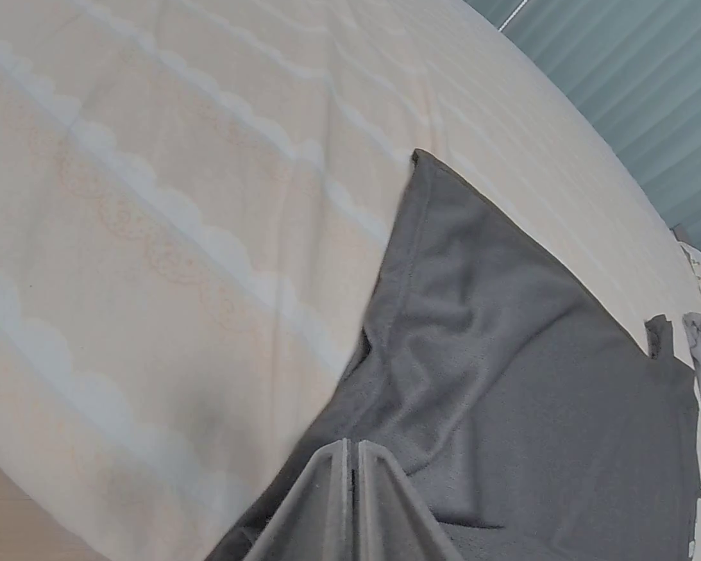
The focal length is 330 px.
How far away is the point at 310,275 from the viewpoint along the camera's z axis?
0.154 metres

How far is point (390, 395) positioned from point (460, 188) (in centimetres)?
16.5

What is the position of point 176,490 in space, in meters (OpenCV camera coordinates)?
(-0.059, 0.071, 0.093)

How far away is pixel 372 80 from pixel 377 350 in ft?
0.780

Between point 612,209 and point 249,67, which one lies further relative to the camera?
point 612,209

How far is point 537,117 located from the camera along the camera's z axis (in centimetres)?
50.8

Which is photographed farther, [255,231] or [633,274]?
[633,274]

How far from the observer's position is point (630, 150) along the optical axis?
1.181m

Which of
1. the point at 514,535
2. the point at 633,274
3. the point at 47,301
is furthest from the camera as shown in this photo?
the point at 633,274

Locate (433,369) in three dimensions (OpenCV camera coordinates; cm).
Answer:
(4.0, 4.3, 15.4)

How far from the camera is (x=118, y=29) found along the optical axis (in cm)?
15.9

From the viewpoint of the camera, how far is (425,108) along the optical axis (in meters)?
0.285

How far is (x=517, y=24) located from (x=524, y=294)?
5.006 ft

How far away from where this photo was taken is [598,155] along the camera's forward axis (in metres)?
0.712

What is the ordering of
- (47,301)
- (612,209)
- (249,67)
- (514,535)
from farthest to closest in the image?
(612,209), (249,67), (514,535), (47,301)

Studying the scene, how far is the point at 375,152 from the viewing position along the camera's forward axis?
21.9 centimetres

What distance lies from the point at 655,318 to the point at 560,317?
0.984 feet

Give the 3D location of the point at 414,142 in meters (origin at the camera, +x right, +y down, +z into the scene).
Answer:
(0.051, -0.110, 0.249)

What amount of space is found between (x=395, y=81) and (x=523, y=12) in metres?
1.388

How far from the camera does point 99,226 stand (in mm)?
114

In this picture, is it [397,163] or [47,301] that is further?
[397,163]

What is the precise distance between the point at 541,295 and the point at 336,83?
22.4 centimetres

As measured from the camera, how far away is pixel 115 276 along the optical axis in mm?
111
